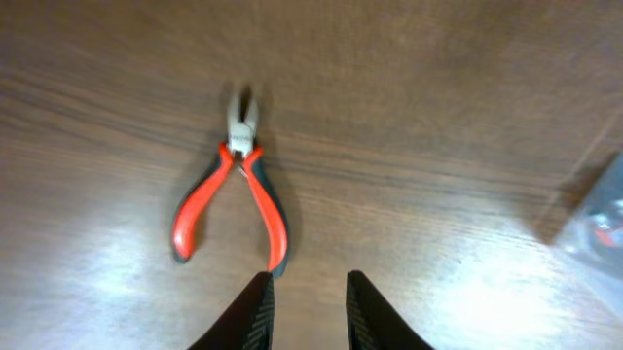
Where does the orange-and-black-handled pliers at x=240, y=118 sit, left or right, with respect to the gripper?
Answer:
left
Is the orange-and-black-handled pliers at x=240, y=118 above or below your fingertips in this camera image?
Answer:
above
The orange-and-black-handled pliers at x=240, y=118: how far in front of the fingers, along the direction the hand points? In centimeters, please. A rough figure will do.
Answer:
10 cm
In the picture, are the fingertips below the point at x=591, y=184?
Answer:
yes
